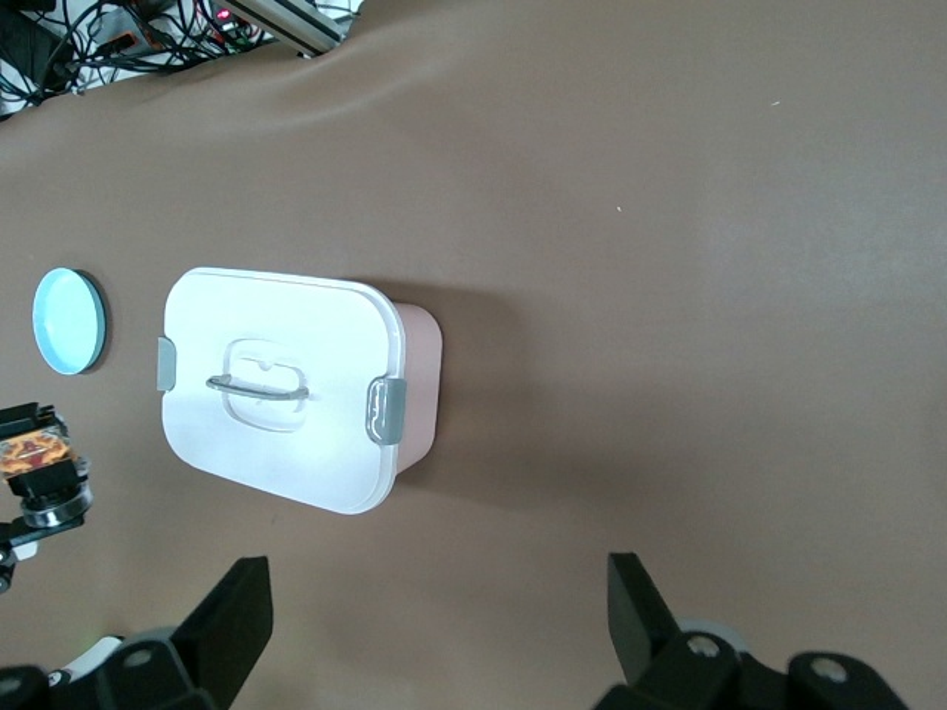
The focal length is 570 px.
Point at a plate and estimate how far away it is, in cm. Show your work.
Position in the image: (67, 303)
Edges: (69, 269), (69, 374)
Span in pixels = 374 - 269 = 105 px
True span ≈ 18.6 cm
Distance = focal length * true span / span in pixels = 570 * 18.6 / 105 = 101.0 cm
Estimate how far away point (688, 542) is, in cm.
59.6
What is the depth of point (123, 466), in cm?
99.4
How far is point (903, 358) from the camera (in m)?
0.50
